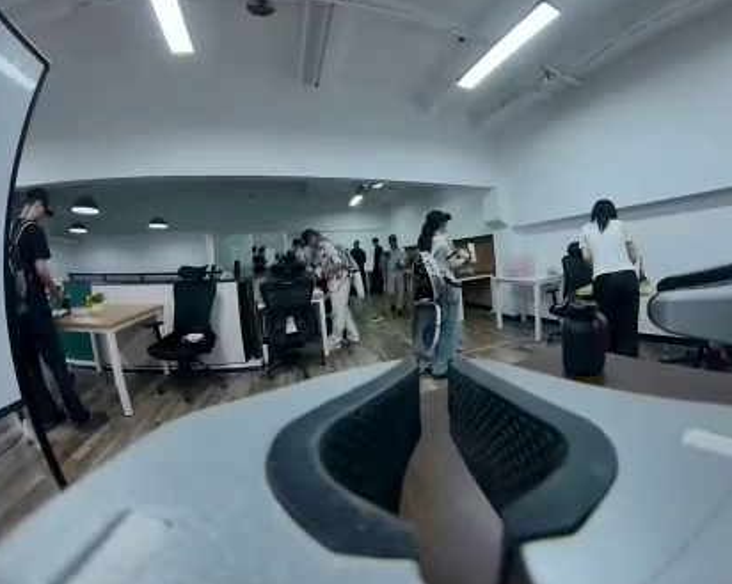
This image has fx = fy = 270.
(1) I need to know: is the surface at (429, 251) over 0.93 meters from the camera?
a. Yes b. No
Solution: a
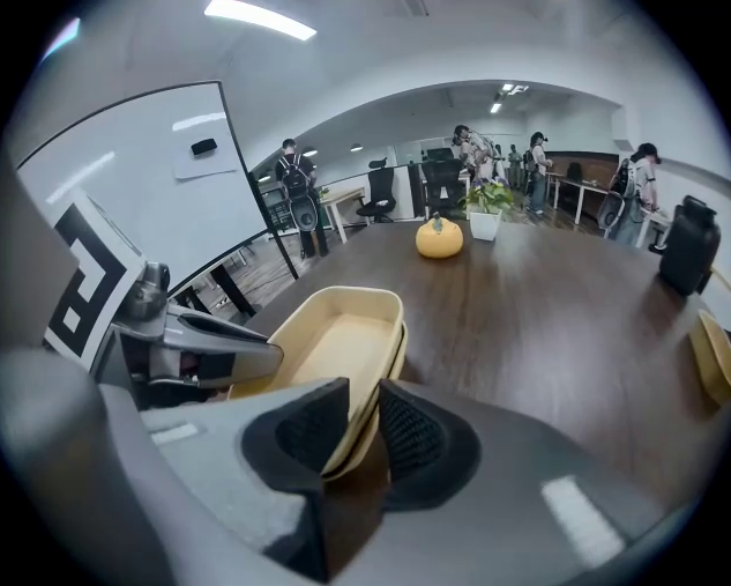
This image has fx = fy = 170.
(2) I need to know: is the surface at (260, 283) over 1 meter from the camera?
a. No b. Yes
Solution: b
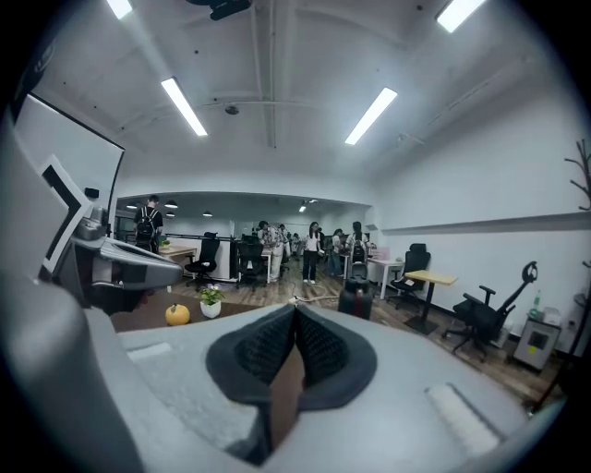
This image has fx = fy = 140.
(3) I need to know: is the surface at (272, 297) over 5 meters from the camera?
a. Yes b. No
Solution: b
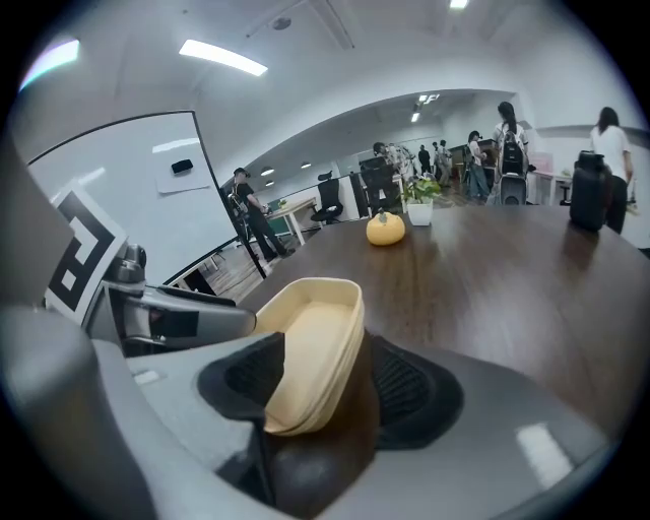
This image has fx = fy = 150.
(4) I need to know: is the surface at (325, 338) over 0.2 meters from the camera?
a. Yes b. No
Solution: b
